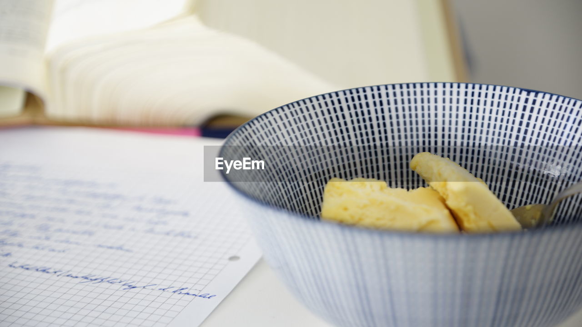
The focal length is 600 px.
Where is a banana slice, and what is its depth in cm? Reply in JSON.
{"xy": [385, 206], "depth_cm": 19.9}
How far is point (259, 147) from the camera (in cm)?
23.2
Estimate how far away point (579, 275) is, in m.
0.17
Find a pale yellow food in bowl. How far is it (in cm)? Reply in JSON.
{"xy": [419, 203], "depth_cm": 20.2}
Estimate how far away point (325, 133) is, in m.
0.26
